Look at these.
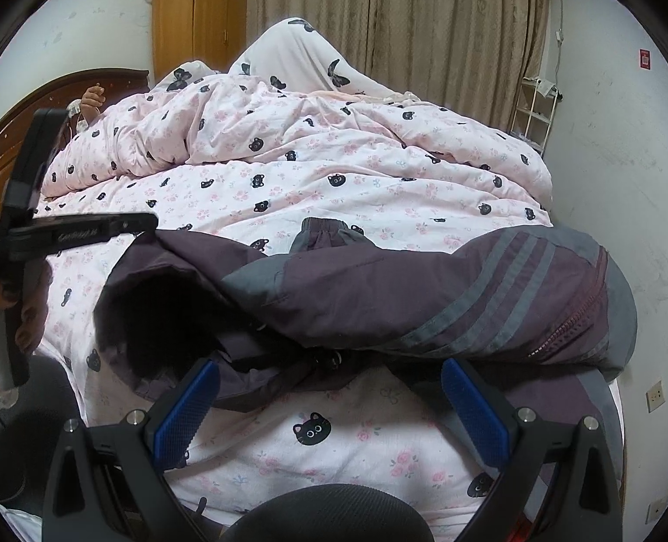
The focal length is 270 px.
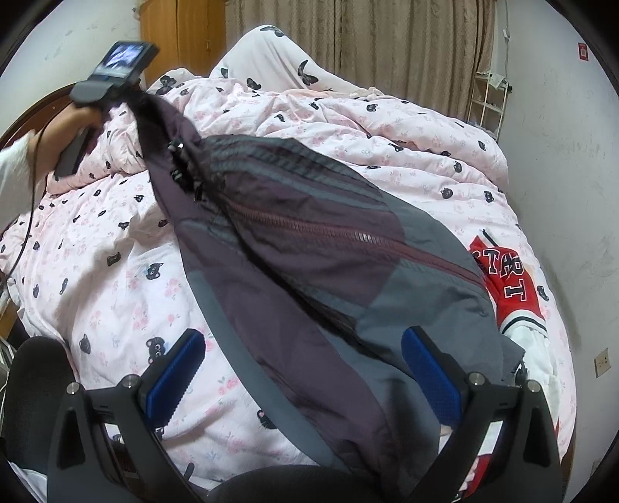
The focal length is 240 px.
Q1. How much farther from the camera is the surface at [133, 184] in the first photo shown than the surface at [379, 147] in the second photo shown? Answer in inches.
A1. 4.9 inches

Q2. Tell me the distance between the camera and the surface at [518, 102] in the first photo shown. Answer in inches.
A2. 52.3 inches

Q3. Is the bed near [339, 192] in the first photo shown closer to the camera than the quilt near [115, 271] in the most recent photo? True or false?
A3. False

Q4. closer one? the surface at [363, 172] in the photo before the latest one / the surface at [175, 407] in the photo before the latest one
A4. The surface at [175, 407] in the photo before the latest one

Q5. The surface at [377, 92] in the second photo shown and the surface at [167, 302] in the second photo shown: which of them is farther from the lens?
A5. The surface at [377, 92] in the second photo shown

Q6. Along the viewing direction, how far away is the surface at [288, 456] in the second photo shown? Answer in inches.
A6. 6.7 inches

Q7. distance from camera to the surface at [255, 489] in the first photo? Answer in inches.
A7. 7.4 inches

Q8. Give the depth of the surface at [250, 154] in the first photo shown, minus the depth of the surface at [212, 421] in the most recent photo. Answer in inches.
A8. 14.4 inches

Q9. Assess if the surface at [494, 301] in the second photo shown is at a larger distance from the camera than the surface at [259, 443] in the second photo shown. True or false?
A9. True

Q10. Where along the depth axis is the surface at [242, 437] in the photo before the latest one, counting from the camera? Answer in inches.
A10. 7.8 inches

